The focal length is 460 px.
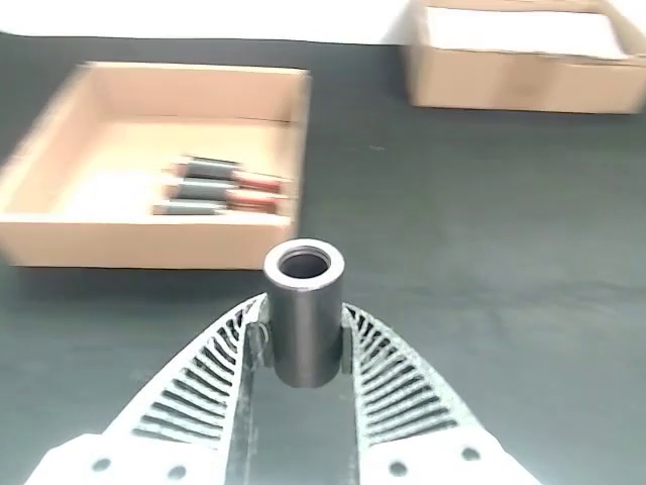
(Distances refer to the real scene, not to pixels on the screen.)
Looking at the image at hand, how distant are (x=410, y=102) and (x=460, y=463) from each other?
0.329 m

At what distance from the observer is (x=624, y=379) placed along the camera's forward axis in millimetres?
223

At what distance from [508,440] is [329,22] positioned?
352 millimetres

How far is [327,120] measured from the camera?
0.353 meters

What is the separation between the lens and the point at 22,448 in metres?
0.204

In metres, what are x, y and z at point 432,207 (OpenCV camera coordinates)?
(0.072, -0.017, 0.292)

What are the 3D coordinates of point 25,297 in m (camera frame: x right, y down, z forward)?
(-0.163, 0.035, 0.256)

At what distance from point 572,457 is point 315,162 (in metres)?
0.222

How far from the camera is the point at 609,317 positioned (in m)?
0.245

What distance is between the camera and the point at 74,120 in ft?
0.969

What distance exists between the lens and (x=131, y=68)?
0.306 m

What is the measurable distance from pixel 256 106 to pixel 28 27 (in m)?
0.249

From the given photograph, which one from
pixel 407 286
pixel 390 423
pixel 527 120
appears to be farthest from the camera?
pixel 527 120

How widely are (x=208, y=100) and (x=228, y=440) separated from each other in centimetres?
28.1

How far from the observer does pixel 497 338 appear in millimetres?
236

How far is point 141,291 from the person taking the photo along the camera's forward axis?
0.851ft

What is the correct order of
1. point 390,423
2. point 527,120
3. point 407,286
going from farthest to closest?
1. point 527,120
2. point 407,286
3. point 390,423

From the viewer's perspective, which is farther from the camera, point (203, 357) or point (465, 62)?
point (465, 62)

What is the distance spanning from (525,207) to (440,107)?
112 millimetres

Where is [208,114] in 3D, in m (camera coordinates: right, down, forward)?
(-0.080, -0.087, 0.332)

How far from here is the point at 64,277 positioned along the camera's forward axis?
26.5 centimetres

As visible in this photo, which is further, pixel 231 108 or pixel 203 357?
pixel 231 108

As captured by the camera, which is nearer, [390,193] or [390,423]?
[390,423]
